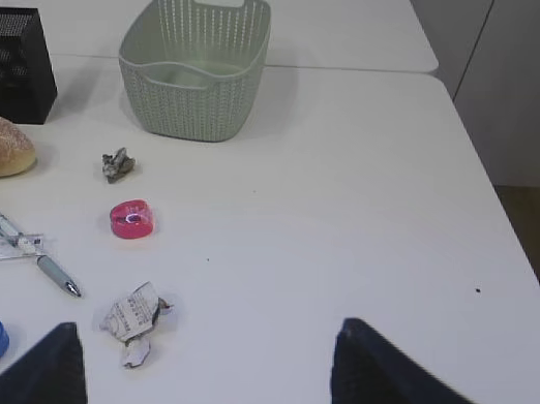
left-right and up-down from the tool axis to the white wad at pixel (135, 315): left: 53 millimeters; down: 158 millimeters
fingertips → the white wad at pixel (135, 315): 293 millimeters
